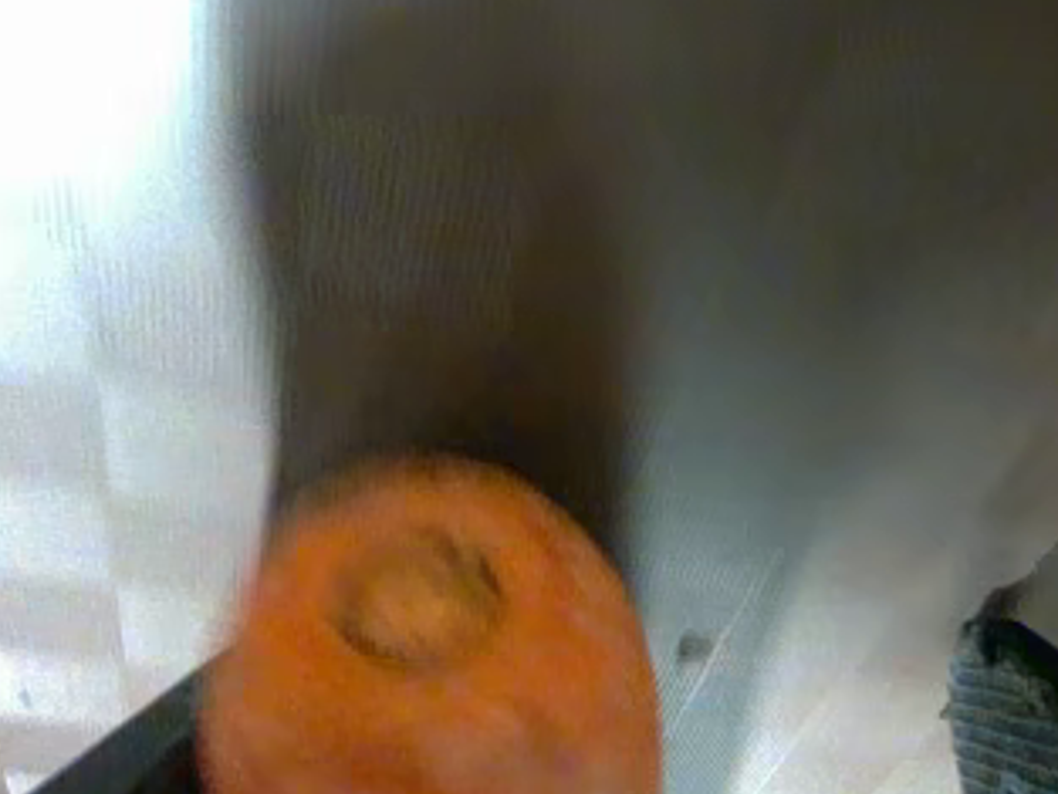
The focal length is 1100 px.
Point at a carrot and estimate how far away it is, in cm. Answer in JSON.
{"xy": [430, 707], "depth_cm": 6.9}
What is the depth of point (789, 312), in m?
0.070
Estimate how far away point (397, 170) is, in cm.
6.2
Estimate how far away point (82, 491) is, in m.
0.081
